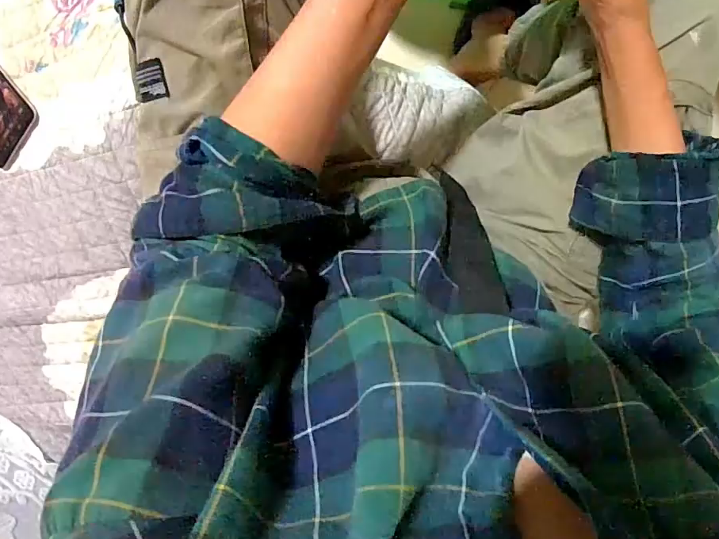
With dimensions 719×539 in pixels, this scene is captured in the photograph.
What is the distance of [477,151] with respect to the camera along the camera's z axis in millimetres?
451

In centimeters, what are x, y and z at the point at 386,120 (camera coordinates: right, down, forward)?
(2.5, -14.8, 47.0)

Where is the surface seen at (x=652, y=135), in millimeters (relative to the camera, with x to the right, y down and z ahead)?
(204, -92, 289)

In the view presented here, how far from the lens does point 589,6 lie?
0.890ft

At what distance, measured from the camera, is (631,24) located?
0.25m

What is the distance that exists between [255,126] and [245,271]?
8.1cm

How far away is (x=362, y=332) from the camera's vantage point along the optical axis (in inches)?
10.14

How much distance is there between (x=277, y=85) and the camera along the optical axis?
0.849 ft

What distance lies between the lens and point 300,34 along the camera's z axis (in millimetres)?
254

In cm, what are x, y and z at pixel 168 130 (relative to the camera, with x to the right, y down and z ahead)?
(-14.1, -9.5, 32.4)

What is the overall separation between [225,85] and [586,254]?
32.2cm

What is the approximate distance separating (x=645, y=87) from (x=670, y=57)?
6.8cm

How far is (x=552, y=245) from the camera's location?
39.3 cm

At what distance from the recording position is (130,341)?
8.62 inches

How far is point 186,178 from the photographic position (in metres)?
0.27
